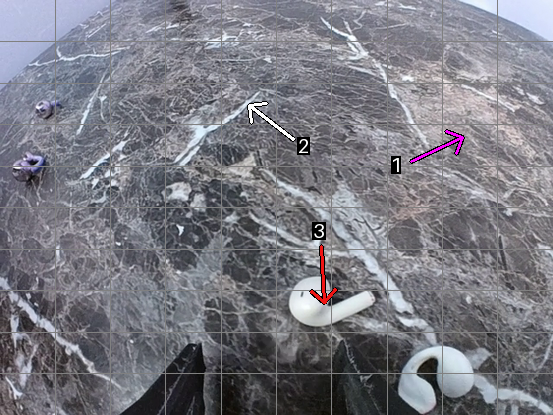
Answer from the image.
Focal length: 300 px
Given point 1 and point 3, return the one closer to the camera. point 3
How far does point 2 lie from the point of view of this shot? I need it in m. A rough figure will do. about 0.17 meters
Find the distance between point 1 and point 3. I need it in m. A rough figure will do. about 0.12 meters
